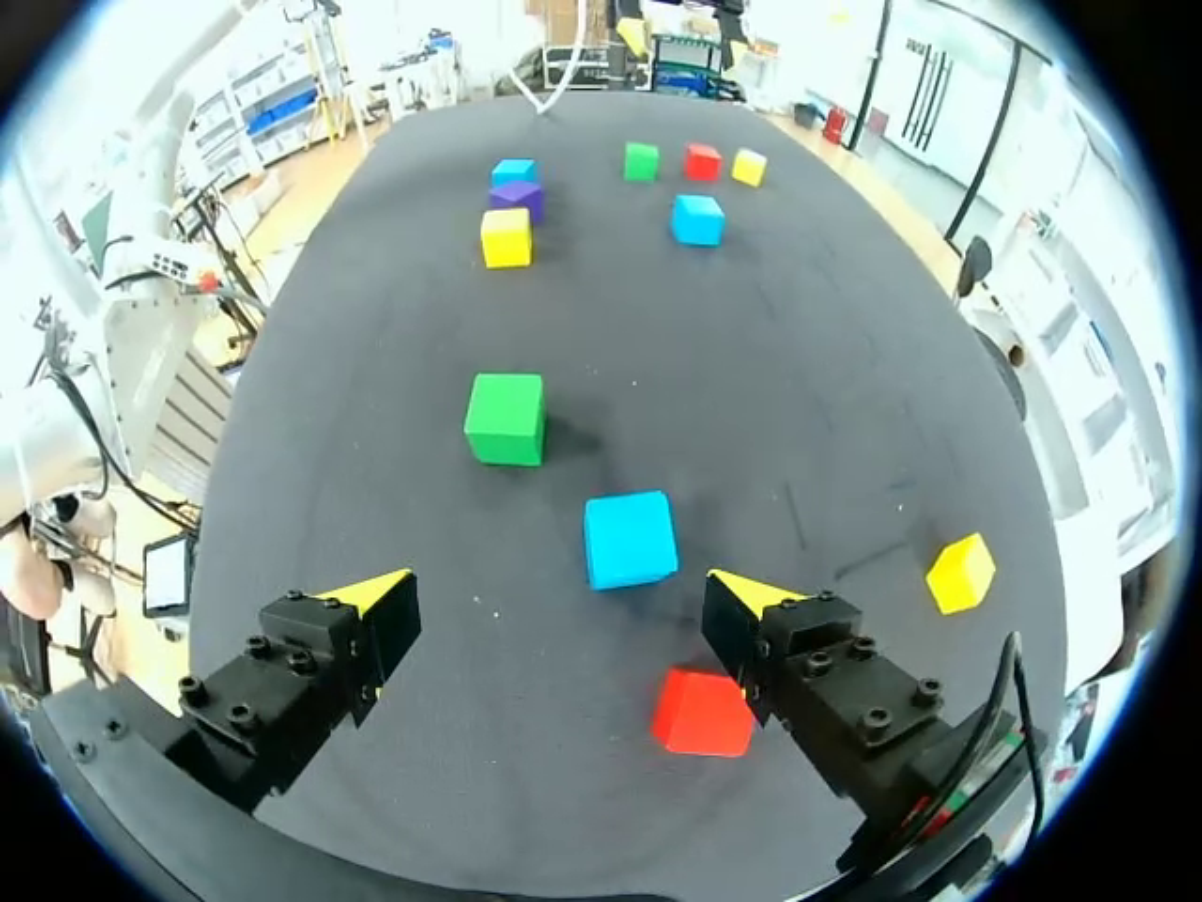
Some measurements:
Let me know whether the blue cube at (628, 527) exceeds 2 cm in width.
Yep.

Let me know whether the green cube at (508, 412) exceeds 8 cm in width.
Nope.

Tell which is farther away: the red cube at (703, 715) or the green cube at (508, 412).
green cube

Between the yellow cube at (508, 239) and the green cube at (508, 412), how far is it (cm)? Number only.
13.9

